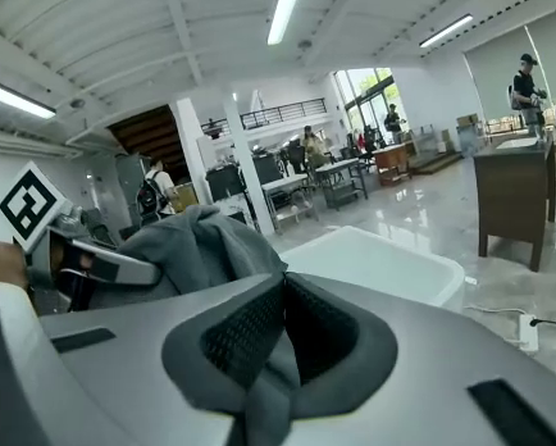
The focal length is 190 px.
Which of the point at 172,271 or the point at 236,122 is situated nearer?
the point at 172,271

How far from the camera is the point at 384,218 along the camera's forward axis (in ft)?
7.838

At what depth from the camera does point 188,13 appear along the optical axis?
119.9cm

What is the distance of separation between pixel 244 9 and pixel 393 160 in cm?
355.7

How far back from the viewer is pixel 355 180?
3.963 metres

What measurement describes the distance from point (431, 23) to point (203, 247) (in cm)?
436.4

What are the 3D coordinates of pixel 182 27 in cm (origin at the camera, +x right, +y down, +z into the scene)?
(-102.0, -188.1, 121.9)

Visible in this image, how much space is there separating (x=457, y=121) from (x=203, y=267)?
5552 mm

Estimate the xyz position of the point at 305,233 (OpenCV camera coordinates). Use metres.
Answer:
(0.395, 0.163, 2.811)

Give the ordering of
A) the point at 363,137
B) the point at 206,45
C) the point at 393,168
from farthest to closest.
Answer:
the point at 363,137 > the point at 393,168 > the point at 206,45

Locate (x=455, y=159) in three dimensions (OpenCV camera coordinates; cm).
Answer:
(412.7, -126.1, 331.7)

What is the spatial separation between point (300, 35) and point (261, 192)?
2.595 meters

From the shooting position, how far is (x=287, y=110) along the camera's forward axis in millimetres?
4367

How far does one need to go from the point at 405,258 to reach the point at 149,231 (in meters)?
0.837

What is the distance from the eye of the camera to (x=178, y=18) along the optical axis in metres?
1.083

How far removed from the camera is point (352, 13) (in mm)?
1615

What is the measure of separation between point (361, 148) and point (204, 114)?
413.5 cm

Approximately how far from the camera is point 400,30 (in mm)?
2007

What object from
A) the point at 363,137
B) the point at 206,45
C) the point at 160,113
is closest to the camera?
the point at 206,45

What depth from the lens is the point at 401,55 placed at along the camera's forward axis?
9.698 ft

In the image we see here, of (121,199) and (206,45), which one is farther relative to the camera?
(121,199)

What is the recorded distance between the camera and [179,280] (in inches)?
8.06

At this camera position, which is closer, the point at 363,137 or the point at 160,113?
the point at 160,113
